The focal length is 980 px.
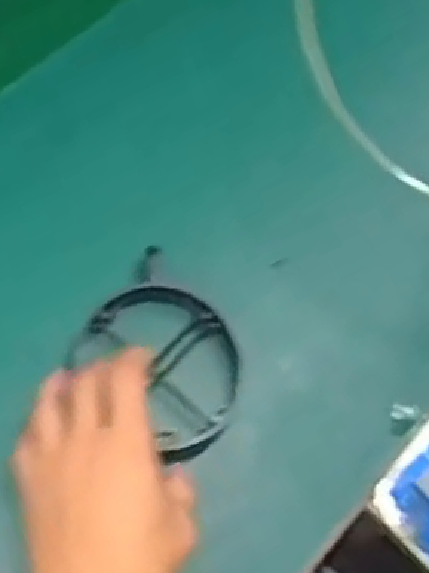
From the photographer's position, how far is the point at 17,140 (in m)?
0.66

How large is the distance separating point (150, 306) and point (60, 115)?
0.534ft

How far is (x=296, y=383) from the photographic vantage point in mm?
615

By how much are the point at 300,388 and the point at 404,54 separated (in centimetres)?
55.6

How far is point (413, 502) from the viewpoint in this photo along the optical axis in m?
0.61

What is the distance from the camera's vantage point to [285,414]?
0.61 metres

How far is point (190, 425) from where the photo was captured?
1.884ft

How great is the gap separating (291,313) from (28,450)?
20.3 centimetres

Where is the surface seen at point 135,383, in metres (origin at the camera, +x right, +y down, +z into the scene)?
(-0.042, 0.050, 0.528)

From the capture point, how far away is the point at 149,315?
23.46 inches

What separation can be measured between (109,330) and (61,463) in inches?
4.13

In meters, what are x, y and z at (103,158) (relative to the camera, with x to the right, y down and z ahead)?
(-0.077, -0.088, 0.669)

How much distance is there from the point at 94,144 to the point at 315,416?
23.4 centimetres

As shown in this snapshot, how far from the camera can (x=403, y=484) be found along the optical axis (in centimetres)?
61.3

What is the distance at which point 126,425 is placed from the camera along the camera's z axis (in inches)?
20.27

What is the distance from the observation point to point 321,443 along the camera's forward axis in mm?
603

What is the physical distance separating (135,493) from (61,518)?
0.04m

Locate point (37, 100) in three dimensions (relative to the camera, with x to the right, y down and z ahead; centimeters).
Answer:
(-12.4, -13.0, 67.0)
